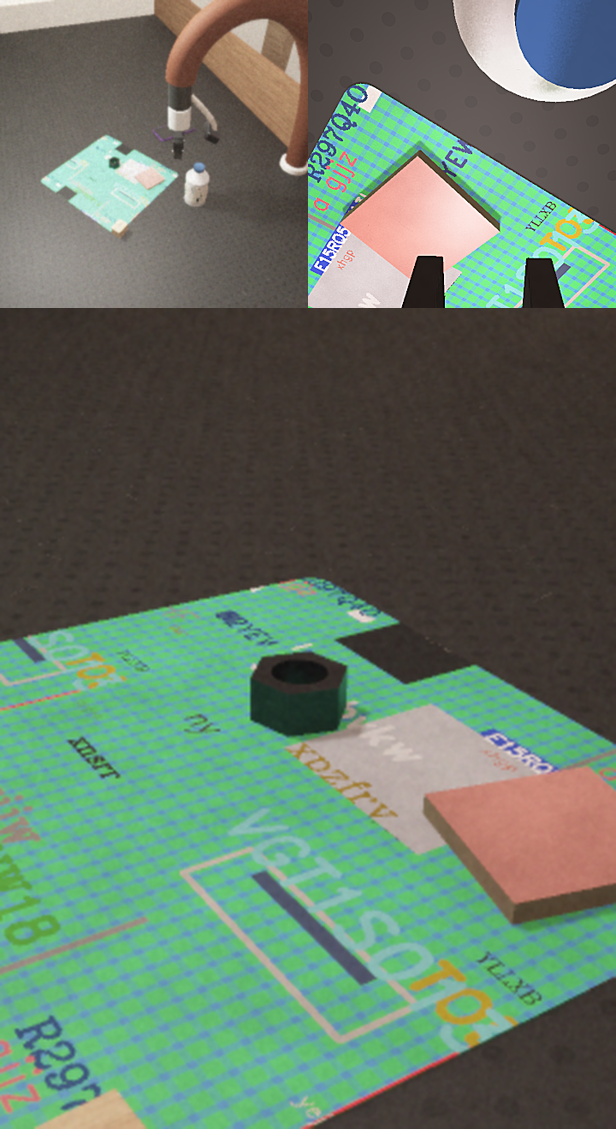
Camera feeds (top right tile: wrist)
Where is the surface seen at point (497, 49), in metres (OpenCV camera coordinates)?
(0.010, -0.030, 0.126)

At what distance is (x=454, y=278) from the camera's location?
0.304 meters

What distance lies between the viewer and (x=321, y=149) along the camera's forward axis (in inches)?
10.51

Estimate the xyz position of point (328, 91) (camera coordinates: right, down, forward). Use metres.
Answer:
(-0.074, -0.035, 0.251)

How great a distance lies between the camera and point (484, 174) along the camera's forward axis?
266mm

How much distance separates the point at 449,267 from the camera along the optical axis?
0.289 metres

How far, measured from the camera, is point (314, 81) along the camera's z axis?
24.9cm

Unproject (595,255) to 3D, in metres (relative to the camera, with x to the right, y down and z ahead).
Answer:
(0.088, 0.067, 0.286)

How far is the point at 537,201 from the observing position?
0.271m

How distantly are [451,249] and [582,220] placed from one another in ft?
0.280

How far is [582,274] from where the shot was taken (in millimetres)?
294

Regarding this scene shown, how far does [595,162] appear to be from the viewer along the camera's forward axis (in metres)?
0.257

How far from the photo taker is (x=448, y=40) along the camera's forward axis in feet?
0.764
